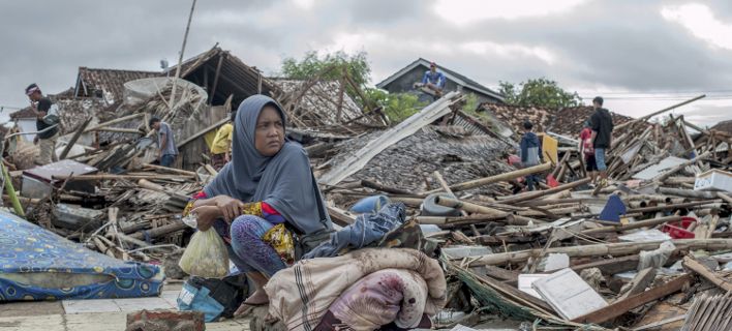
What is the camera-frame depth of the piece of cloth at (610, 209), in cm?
811.7
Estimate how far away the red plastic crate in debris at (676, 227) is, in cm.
772.1
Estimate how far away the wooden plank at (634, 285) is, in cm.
505.9
